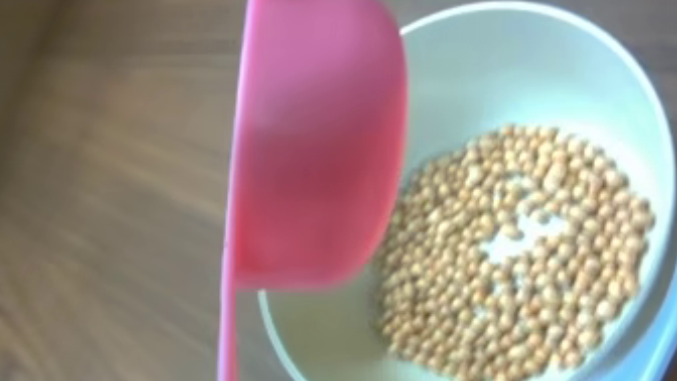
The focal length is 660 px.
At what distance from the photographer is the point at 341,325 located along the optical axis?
0.306 meters

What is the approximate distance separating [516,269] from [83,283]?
452 millimetres

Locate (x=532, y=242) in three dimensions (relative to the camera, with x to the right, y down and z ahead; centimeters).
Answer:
(7.7, 2.2, 28.0)

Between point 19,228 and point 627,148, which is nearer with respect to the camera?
point 627,148

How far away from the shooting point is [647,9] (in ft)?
1.118

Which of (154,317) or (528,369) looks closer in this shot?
(528,369)

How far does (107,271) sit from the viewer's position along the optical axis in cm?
57.3

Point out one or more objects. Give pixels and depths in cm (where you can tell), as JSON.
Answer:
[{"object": "scoop", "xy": [317, 128]}, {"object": "bowl", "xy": [629, 79], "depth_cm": 22.6}]

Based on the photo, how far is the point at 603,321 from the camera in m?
0.257

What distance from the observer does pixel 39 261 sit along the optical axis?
0.673 metres

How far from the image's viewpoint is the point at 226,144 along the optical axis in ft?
1.705

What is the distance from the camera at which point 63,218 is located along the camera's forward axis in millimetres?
663

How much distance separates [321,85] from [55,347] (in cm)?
57.3

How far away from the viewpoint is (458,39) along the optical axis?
11.20 inches

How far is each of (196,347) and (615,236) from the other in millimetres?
301

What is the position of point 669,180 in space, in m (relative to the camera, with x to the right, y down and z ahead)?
(0.091, -0.002, 0.201)

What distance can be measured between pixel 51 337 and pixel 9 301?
0.130 m

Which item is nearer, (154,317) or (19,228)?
(154,317)
